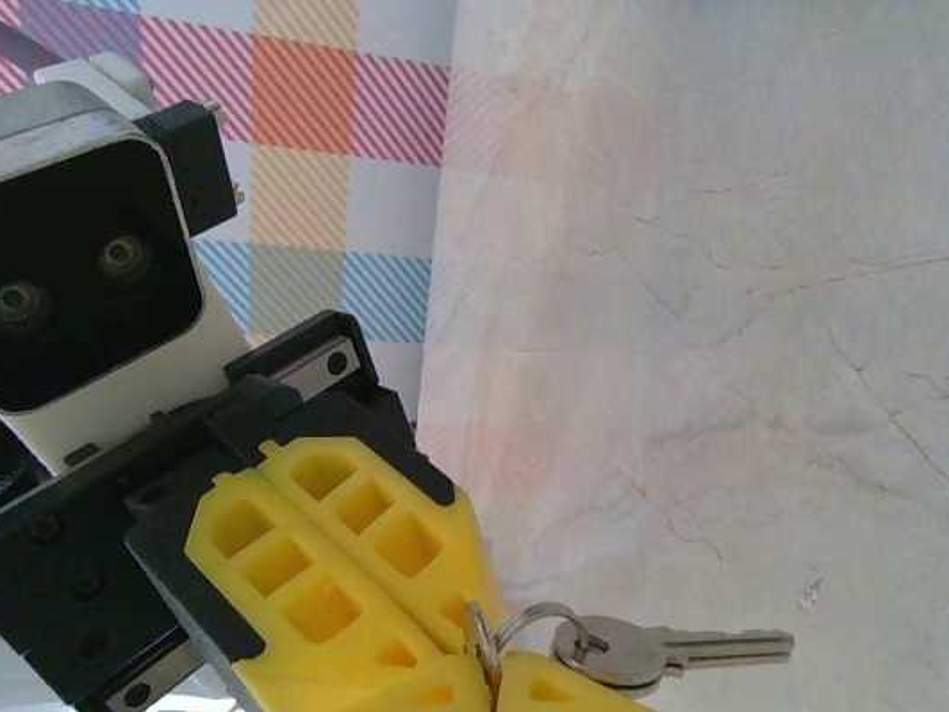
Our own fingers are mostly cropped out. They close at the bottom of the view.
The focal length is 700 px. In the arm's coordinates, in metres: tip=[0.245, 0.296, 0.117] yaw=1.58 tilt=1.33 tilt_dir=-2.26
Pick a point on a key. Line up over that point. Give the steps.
Key: pixel (628, 659)
Where the gripper would land: (645, 686)
Offset right in the picture ≈ -0.002 m
Offset up in the picture ≈ 0.003 m
Picture right, in the arm's axes = (cos(yaw), sin(yaw)) = (cos(1.58), sin(1.58)) = (-0.009, 1.000)
Picture up, in the arm's axes = (-sin(yaw), cos(yaw)) = (-1.000, -0.009)
Move = offset right × picture right + offset up × picture up = -0.002 × (-0.009, 1.000) + 0.003 × (-1.000, -0.009) = (-0.003, -0.002) m
Goal = tip + move = (0.245, 0.296) + (-0.003, -0.002) = (0.242, 0.294) m
Length of the move = √((-0.003)² + (-0.002)²) = 0.004 m
Already lined up (within 0.02 m)? 0.004 < 0.02, so yes
